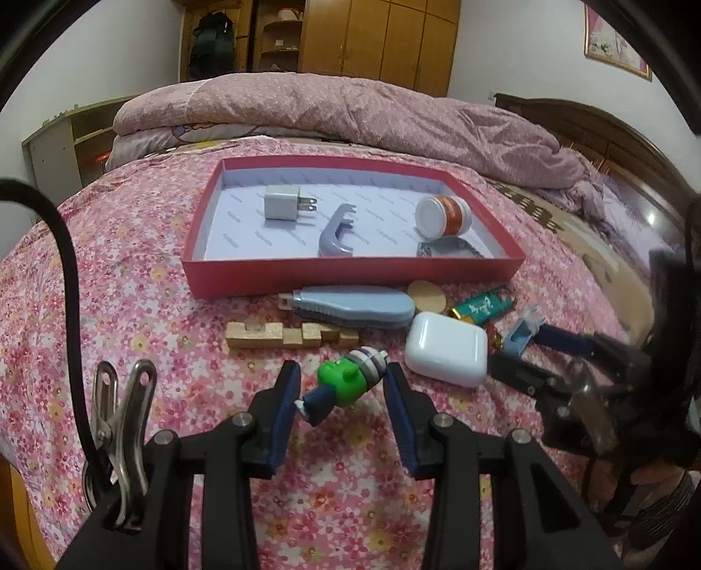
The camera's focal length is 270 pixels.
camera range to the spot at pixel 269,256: 19.3 centimetres
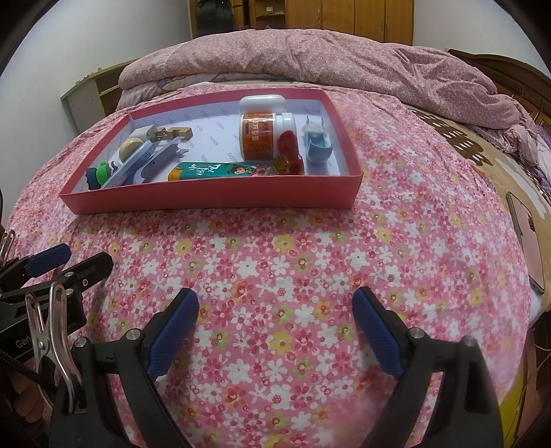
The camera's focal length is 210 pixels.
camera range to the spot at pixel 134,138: 17.0 centimetres
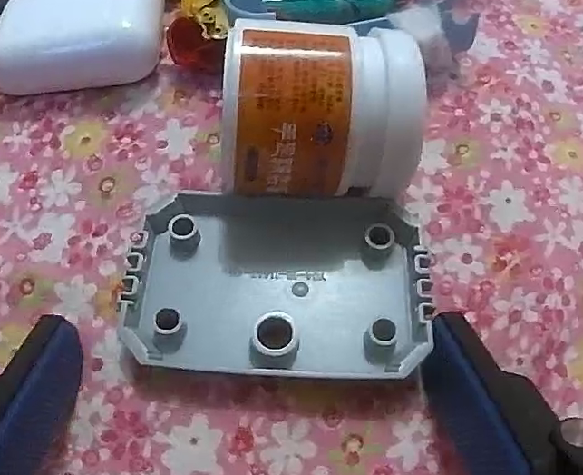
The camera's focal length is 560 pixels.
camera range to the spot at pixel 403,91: 11.1 centimetres
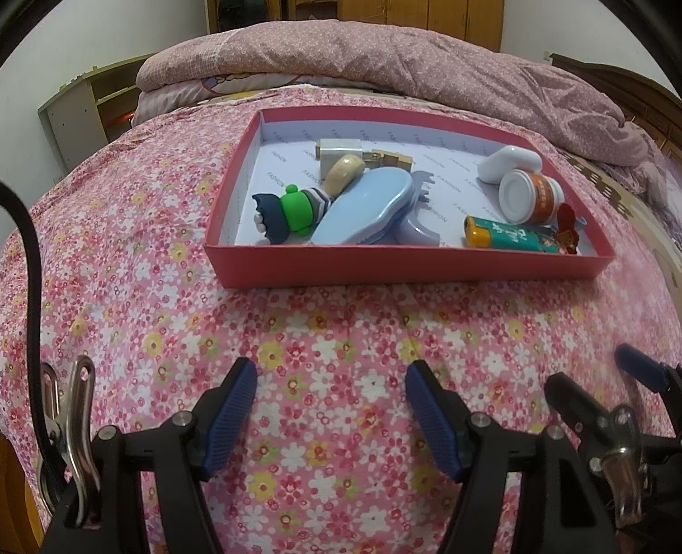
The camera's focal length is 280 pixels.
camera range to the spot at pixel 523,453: 5.5 centimetres
